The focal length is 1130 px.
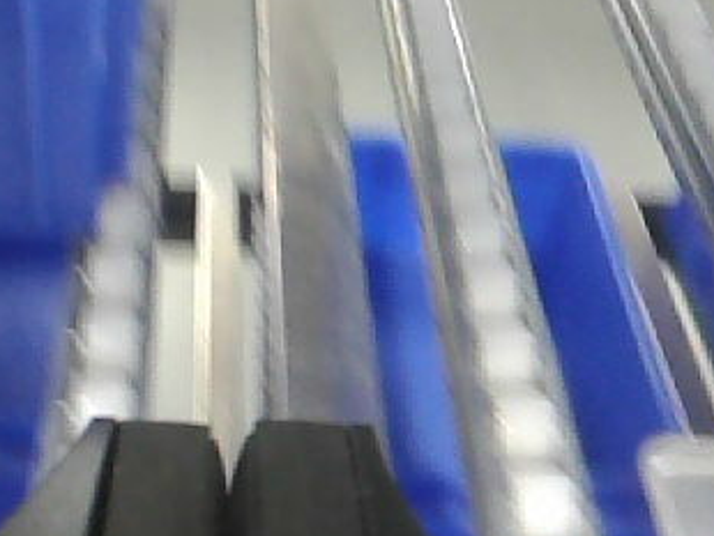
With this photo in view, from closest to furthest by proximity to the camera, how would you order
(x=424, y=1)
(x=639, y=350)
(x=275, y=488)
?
(x=275, y=488) → (x=424, y=1) → (x=639, y=350)

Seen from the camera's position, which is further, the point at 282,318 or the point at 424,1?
the point at 424,1

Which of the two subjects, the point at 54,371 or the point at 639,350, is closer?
the point at 54,371

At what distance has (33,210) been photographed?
0.46 meters

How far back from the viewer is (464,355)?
0.47 meters

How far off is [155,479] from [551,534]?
324 mm

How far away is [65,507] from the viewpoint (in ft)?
0.32

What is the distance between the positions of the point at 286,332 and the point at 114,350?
0.238ft

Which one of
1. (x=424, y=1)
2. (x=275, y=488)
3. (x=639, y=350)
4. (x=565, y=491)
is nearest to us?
(x=275, y=488)

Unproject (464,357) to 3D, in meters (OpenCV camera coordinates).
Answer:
(0.043, 0.036, 0.471)

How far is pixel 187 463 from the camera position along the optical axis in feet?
0.36

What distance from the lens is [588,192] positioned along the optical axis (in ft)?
3.31

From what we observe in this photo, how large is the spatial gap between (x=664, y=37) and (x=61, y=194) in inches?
14.78

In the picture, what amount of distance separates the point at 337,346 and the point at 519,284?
10.3cm

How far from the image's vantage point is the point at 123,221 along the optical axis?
19.33 inches

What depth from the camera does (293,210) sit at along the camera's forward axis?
47.6 centimetres

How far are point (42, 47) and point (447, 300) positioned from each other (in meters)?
0.20

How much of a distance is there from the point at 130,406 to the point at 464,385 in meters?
0.13

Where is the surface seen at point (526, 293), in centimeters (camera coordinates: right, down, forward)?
(7.1, 1.1, 50.0)

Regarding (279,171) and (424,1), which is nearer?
(279,171)

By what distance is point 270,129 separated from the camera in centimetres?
50.7

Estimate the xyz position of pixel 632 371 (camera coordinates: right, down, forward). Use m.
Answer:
(0.207, 0.079, 0.911)

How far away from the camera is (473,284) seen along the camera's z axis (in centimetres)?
49.5
